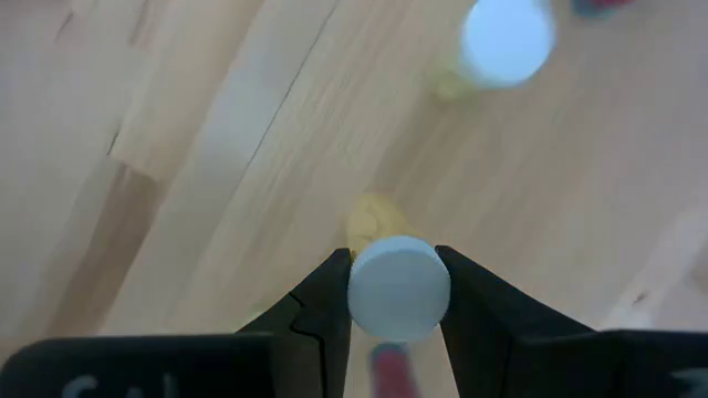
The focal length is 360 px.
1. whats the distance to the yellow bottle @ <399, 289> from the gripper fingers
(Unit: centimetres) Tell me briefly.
The yellow bottle @ <399, 289> is located 2.2 cm from the end effector's fingertips.
